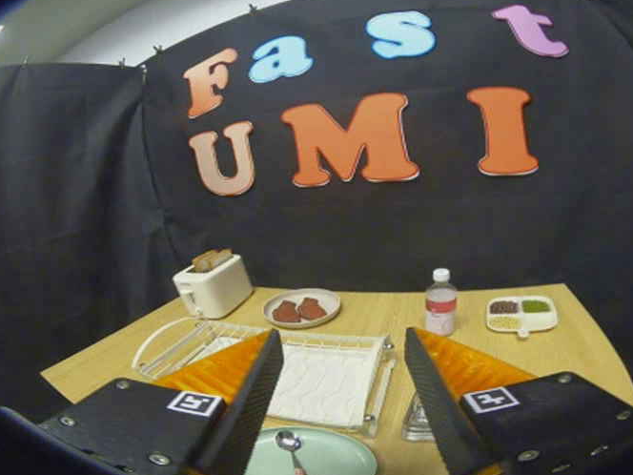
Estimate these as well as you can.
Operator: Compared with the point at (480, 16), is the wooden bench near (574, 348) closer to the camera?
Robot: Yes.
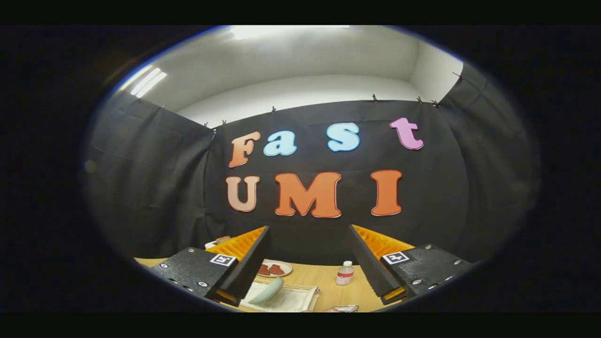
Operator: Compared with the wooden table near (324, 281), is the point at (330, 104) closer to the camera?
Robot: No.
